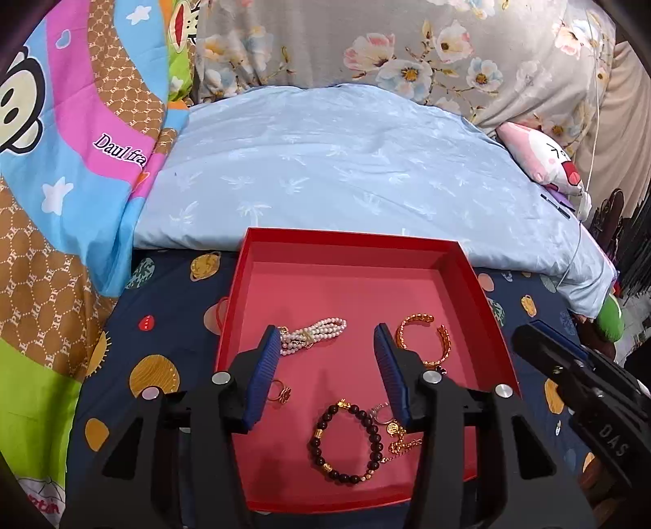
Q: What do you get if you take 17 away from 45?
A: Taking 17 away from 45 leaves 28.
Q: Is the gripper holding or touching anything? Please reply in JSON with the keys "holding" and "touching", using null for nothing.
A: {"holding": null, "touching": null}
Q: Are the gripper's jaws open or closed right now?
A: The gripper is open.
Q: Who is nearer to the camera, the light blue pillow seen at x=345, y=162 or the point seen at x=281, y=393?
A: the point seen at x=281, y=393
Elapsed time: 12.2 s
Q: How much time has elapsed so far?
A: 12.2 seconds
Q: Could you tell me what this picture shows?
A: A black gripper with blue pads reaches over a red tray of jewelry on a bed, with a light blue pillow and colorful bedding around it.
